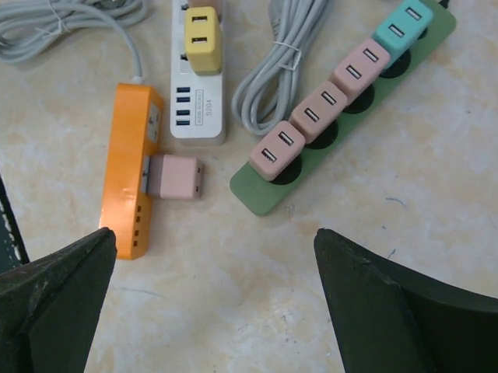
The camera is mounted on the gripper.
gripper needs to avoid the teal plug near <398, 31> — move left or right? left
Horizontally in the photo, is the path from the orange socket strip to the teal plug near <398, 31> to the right or to the left? right
To close up the space between the gripper and the yellow plug near <204, 47>, which way should the gripper move sideways? left
Would the fingertips overshoot the level of the teal plug near <398, 31> were the gripper moved 40 centimetres forward along its axis? Return a boolean. True
On screen, relative to the teal plug near <398, 31>, is the orange socket strip up or down? down
